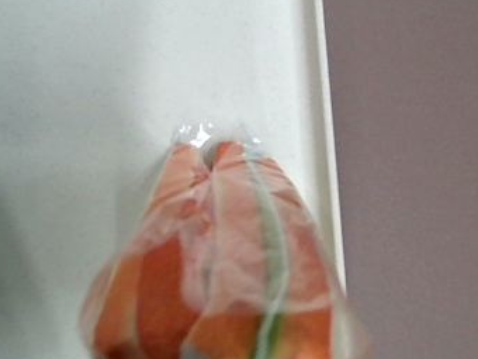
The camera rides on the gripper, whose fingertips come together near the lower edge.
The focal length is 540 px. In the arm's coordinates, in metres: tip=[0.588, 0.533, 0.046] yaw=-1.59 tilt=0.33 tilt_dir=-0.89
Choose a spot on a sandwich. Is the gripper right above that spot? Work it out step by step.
Sandwich: at (214, 275)
Spot straight below the gripper: (228, 350)
Error right in the picture ≈ -0.009 m
Error up in the picture ≈ 0.025 m
Picture right, in the arm's axes = (cos(yaw), sin(yaw)) = (cos(-1.59), sin(-1.59)) = (-0.019, -1.000)
Picture up, in the arm's axes = (-sin(yaw), cos(yaw)) = (1.000, -0.019)
Move = error right × picture right + error up × picture up = -0.009 × (-0.019, -1.000) + 0.025 × (1.000, -0.019) = (0.025, 0.009) m
Goal = tip + move = (0.588, 0.533) + (0.025, 0.009) = (0.613, 0.542) m
Distance to move = √(0.025² + 0.009²) = 0.027 m
Lined up (within 0.02 m)? 0.027 ≥ 0.02, so no
